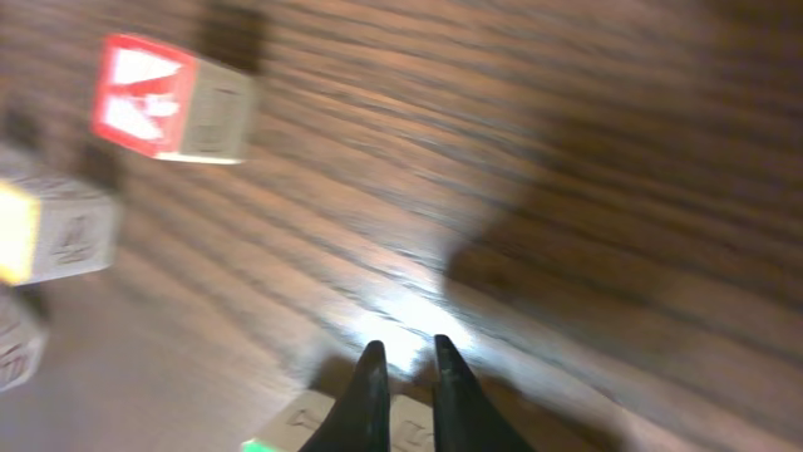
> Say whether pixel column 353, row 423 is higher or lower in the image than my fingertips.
Pixel column 353, row 423 is lower in the image.
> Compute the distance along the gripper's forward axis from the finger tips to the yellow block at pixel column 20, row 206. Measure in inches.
Still 2.0 inches.
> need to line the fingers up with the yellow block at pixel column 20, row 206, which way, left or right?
left
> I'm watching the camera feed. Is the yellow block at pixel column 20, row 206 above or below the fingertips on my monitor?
The yellow block at pixel column 20, row 206 appears above the fingertips in the image.
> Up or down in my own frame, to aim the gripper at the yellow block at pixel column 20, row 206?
It's up in the gripper's frame.
